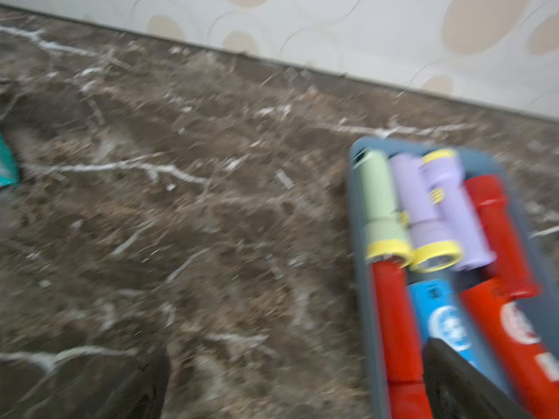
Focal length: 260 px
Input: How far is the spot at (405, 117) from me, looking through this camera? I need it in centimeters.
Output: The camera is 36.8 centimeters from the spot at (405, 117).
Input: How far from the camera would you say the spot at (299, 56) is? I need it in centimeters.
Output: The camera is 41.5 centimeters from the spot at (299, 56).
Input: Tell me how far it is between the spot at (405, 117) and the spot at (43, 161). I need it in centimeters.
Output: Somewhere around 43.7 centimeters.
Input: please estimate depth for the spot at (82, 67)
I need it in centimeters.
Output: Somewhere near 33.3 centimeters.
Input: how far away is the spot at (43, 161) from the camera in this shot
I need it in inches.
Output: Depth: 10.6 inches.
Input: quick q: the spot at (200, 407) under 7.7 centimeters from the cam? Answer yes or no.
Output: No.
